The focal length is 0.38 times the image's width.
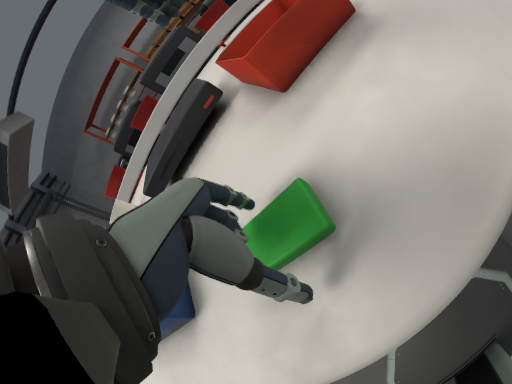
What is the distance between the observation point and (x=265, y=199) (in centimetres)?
20.7

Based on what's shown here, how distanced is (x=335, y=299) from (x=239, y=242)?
91mm

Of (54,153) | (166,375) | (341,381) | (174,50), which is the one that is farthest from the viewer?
(54,153)

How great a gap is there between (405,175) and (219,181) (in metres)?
0.247

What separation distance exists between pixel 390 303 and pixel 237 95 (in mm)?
413

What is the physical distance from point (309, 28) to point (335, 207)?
0.802ft

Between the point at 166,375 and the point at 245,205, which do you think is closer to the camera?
the point at 245,205

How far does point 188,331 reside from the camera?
23.0cm

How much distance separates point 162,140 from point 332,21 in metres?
0.441

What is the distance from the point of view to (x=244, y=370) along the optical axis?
14.1cm

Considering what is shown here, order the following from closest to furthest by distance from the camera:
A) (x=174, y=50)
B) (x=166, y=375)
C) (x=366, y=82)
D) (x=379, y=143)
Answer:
(x=379, y=143), (x=366, y=82), (x=166, y=375), (x=174, y=50)

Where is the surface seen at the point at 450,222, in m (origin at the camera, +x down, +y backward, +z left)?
(0.019, -0.076, -0.122)

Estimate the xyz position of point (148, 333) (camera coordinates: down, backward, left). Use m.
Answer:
(0.039, -0.037, 0.030)

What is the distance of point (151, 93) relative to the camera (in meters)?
5.367

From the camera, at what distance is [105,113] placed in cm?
493.7

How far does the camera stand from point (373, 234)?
11.5cm

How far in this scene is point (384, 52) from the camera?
141 millimetres

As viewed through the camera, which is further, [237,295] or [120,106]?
[120,106]

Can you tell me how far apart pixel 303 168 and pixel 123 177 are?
1289 mm

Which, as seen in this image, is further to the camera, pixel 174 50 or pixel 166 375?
pixel 174 50

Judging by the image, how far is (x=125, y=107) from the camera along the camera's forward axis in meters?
4.375

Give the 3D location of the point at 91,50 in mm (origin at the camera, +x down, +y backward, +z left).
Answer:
(-4660, -3408, 5417)

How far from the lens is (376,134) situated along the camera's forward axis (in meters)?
0.134
